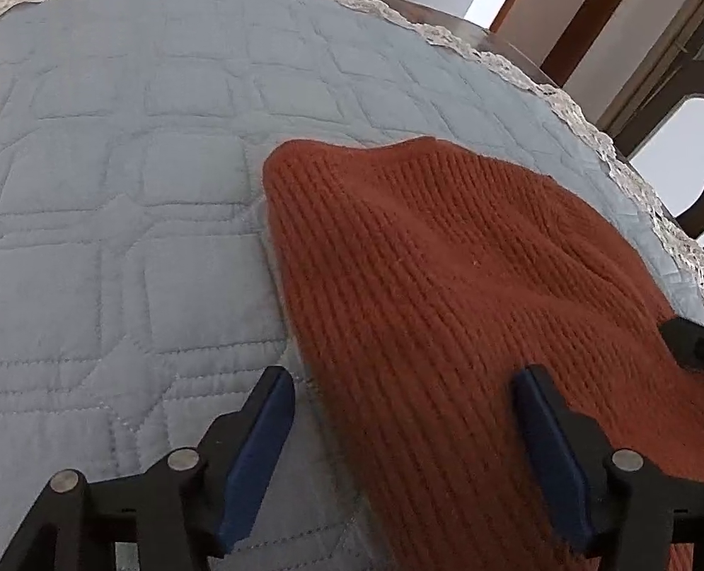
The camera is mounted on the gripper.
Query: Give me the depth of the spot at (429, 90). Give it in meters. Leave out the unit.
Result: 0.290
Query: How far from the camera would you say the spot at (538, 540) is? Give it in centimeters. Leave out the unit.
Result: 8.7
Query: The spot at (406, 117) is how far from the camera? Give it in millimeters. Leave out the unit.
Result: 250
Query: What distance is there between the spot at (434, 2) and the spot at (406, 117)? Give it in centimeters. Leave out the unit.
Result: 246.5
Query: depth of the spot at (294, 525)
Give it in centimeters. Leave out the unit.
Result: 10.4
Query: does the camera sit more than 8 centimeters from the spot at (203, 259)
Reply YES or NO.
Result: YES
